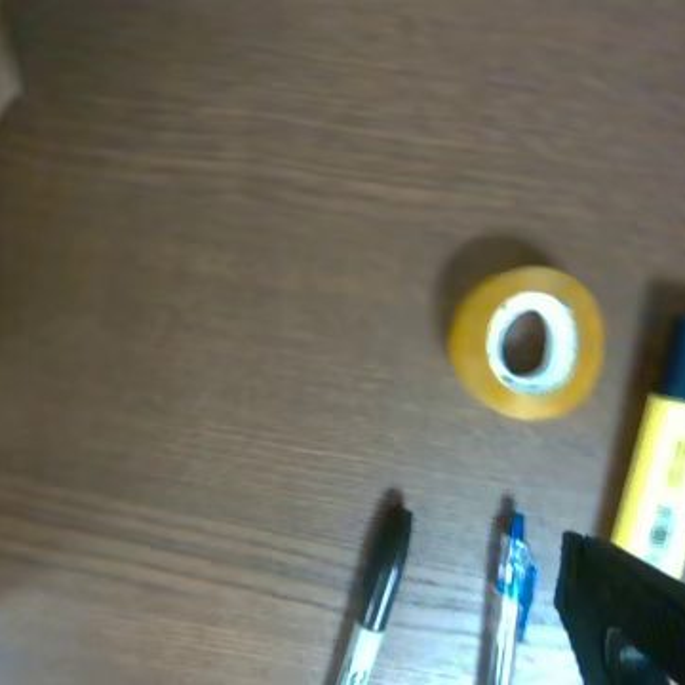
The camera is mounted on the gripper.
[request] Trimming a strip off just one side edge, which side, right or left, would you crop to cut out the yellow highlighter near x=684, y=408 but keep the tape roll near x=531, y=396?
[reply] right
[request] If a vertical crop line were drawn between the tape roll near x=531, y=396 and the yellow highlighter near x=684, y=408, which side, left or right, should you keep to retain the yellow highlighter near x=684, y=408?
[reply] right
